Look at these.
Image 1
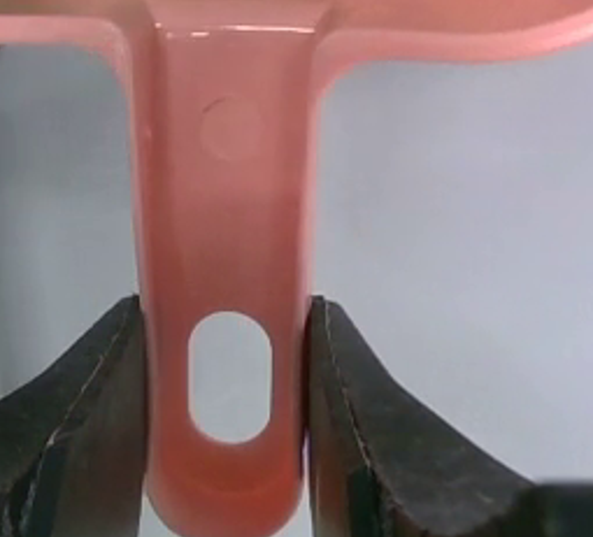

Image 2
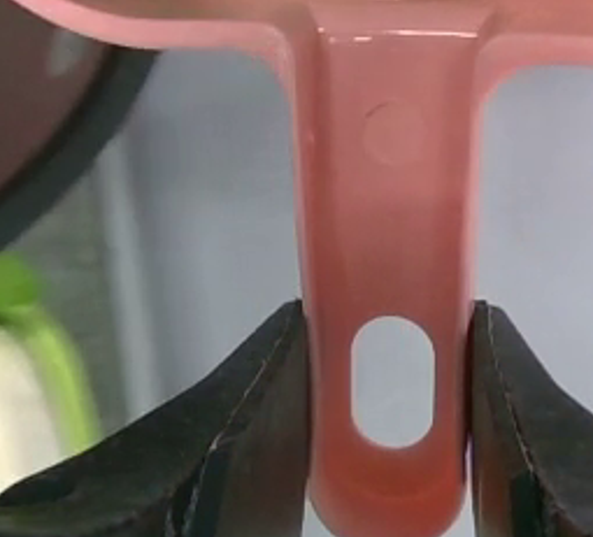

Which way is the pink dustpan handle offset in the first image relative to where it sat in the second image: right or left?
left
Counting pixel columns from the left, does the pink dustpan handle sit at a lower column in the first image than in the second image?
yes
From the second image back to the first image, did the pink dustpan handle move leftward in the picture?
yes
